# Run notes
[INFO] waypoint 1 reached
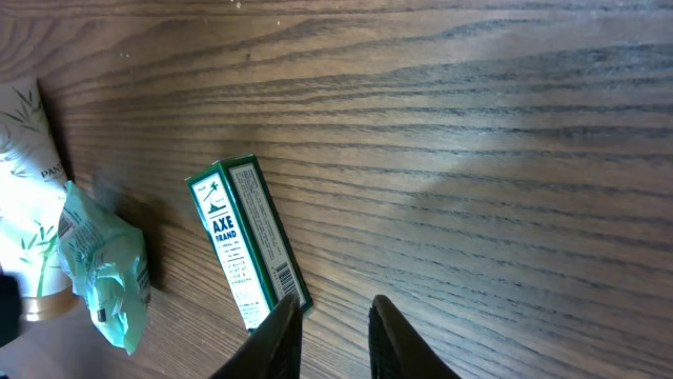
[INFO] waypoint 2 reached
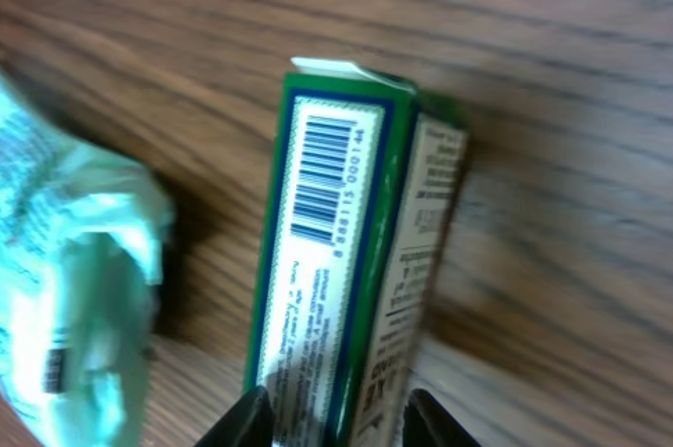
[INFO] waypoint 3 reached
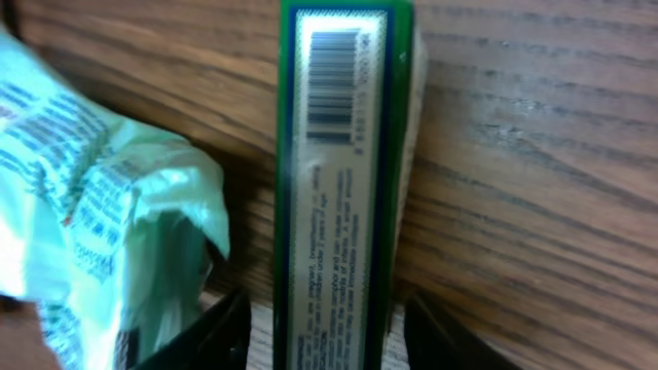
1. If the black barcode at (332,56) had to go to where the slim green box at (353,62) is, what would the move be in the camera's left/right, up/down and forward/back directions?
Right: 0.4 centimetres, down: 0.1 centimetres, back: 0.0 centimetres
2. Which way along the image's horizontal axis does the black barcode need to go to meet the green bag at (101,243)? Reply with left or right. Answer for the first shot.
Left
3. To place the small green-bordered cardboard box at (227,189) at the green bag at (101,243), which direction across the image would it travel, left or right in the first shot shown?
Left
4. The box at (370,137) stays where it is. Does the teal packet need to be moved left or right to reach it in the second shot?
Right
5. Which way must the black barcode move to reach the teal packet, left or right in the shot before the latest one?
Left
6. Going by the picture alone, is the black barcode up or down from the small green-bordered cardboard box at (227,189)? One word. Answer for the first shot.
Down
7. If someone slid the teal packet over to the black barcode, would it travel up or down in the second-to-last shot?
Up
